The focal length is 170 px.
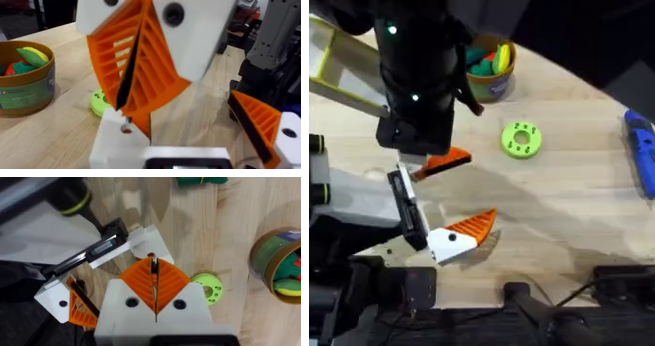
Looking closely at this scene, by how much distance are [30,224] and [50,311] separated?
6.43 inches

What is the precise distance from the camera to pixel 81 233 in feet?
0.498

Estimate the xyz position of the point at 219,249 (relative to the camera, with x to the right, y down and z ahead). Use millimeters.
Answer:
(152, -22, 396)

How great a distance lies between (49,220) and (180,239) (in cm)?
30.7

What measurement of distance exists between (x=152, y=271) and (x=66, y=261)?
0.095 meters

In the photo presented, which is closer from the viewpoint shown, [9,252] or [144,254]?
[9,252]

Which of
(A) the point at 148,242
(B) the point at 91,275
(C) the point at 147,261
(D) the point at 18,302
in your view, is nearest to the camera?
(C) the point at 147,261

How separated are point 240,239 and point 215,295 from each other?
148 millimetres

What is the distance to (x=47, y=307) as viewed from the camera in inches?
8.75

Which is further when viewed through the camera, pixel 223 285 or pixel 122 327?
pixel 223 285

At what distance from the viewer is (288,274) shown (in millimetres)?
327

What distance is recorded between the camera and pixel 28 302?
1.505m

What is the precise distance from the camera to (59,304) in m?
0.224

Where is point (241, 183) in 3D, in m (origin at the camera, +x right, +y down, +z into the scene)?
(0.176, -0.149, 0.340)

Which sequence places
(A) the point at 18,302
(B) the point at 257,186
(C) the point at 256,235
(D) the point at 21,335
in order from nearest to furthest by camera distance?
(B) the point at 257,186 → (C) the point at 256,235 → (A) the point at 18,302 → (D) the point at 21,335

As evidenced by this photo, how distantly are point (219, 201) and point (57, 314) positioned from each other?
0.349m

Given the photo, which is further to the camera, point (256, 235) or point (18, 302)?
point (18, 302)

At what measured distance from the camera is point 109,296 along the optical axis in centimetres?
14.3

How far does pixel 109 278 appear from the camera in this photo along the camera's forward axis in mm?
430

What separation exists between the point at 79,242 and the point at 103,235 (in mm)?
32

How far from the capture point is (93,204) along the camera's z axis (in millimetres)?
355

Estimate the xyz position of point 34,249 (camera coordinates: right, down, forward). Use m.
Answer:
(-0.091, -0.007, 0.132)

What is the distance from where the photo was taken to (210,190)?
1.131ft
